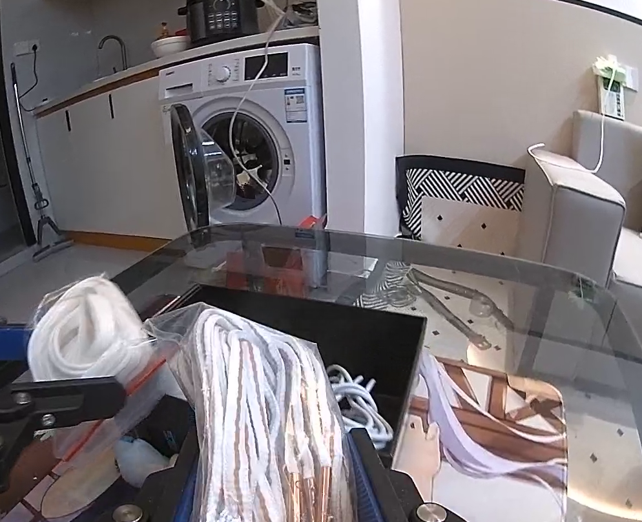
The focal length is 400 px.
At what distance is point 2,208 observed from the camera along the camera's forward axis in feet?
6.971

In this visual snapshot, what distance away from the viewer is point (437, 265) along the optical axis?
545mm

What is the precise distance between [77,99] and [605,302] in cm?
216.1

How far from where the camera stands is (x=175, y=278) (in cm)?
49.8

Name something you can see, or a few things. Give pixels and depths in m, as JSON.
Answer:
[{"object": "box", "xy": [393, 362], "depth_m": 0.259}, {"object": "printed mat", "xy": [486, 431], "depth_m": 0.246}, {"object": "washing machine", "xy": [259, 134], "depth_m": 1.233}, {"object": "small white plush", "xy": [142, 457], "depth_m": 0.190}]

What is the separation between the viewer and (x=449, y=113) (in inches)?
58.59

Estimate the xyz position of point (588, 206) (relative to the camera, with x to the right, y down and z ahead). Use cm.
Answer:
(58.1, -15.0, 72.0)

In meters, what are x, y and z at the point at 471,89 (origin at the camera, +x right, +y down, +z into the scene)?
(0.606, -0.709, 1.407)

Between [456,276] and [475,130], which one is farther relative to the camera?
[475,130]

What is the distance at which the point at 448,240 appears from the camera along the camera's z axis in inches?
65.86

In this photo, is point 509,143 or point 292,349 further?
point 509,143

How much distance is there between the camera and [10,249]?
6.247 ft

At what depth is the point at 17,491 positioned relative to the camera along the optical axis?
0.181 m

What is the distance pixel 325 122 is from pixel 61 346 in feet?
3.693

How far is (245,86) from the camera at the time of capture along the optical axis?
117.1cm

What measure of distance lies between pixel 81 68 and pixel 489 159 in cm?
233.0

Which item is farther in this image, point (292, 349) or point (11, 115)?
point (11, 115)

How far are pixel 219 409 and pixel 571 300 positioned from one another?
515 millimetres
